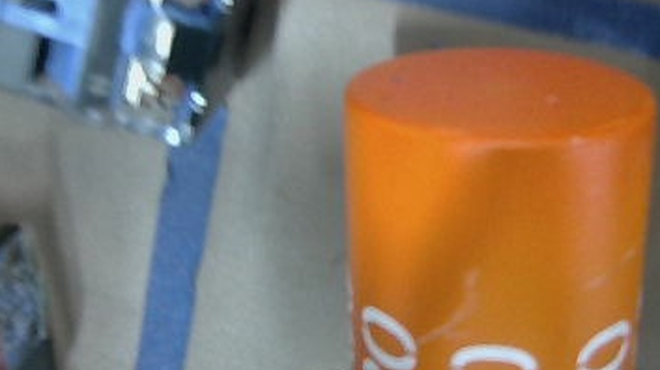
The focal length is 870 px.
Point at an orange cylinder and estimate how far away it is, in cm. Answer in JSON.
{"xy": [500, 163], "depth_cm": 10.2}
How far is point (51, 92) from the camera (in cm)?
12.7
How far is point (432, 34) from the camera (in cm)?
15.9
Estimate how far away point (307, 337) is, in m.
0.18
